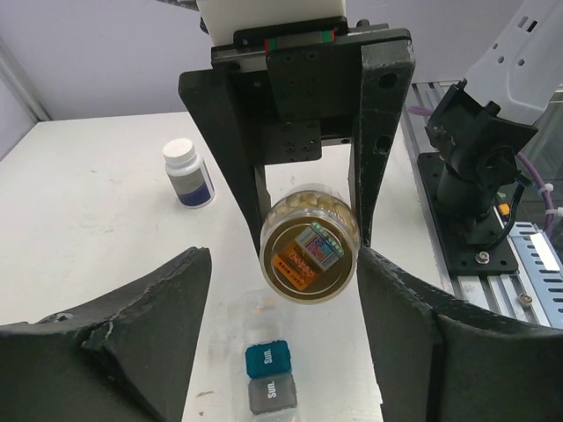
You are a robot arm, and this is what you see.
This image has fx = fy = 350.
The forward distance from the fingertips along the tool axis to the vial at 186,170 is twenty-three centimetres.
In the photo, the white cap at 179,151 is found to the left of the gripper.
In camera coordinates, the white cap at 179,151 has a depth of forty-two centimetres.
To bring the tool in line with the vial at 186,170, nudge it left.
